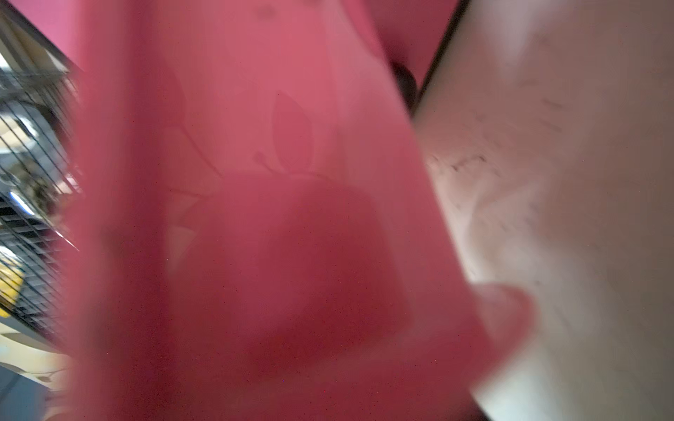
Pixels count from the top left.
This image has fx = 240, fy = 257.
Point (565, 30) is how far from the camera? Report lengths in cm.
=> 6.6 cm
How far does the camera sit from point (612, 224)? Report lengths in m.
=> 0.061 m
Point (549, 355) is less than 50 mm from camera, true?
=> no
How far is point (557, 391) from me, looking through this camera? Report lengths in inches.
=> 3.1 in
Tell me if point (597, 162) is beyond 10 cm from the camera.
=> no
